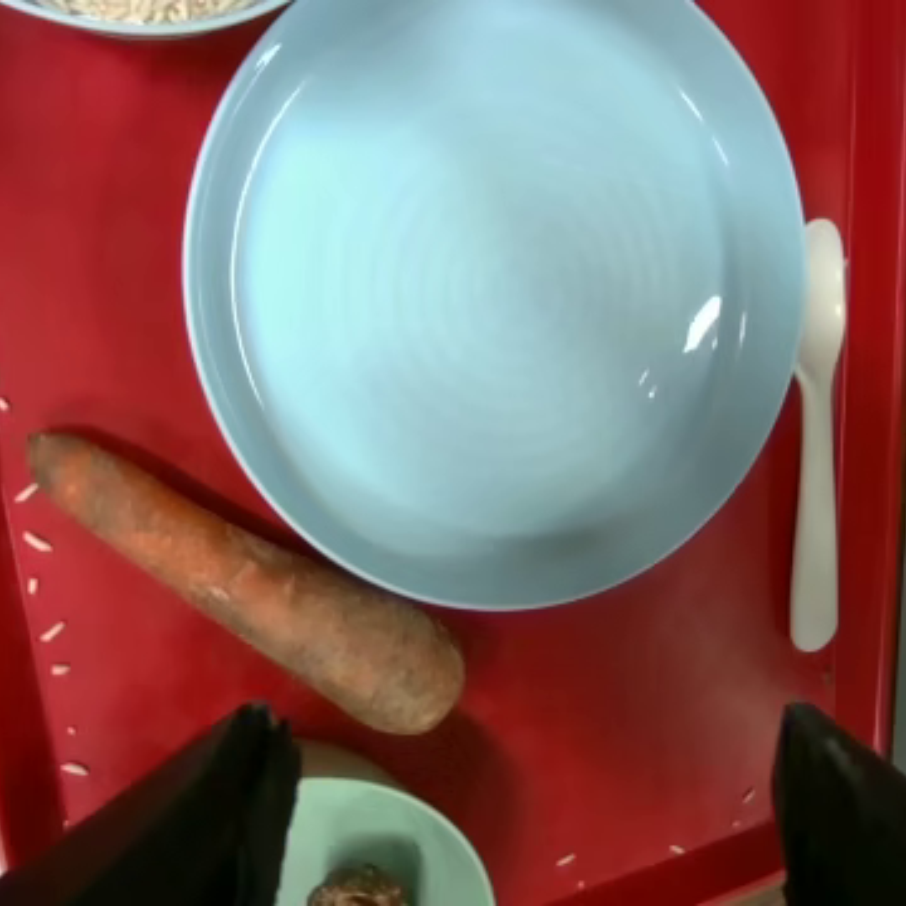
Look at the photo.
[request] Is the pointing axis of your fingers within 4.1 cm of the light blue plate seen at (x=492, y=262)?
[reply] Yes
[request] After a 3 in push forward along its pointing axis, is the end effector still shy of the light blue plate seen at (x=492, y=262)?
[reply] Yes
